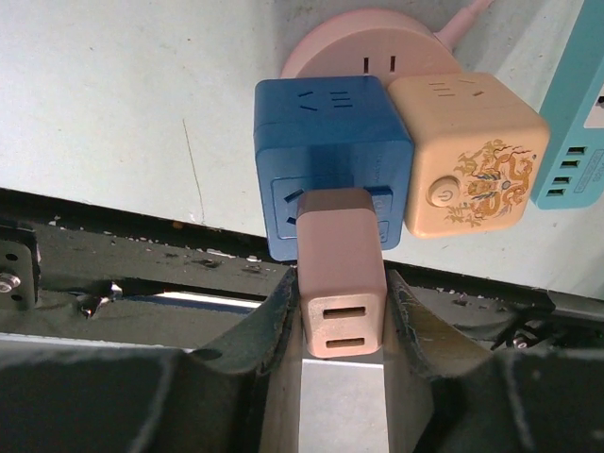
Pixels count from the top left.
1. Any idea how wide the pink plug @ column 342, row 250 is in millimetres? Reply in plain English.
Something like 25 mm.
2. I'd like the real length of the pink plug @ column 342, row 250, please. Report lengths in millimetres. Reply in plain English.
About 54 mm.
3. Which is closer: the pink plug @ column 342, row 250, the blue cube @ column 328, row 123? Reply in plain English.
The pink plug, I think.
